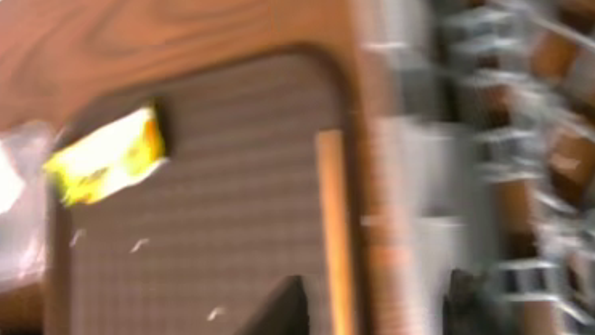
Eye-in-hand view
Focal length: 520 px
Is the spot at x=388, y=270 further away from the camera than the spot at x=539, y=125? Return a boolean.

True

Between the spot at x=222, y=121 and the spot at x=576, y=327, which is further from where the shot was taken?

That's the spot at x=222, y=121.

Depth of the spot at x=307, y=165 from the viewer?

I'd say 348 mm.

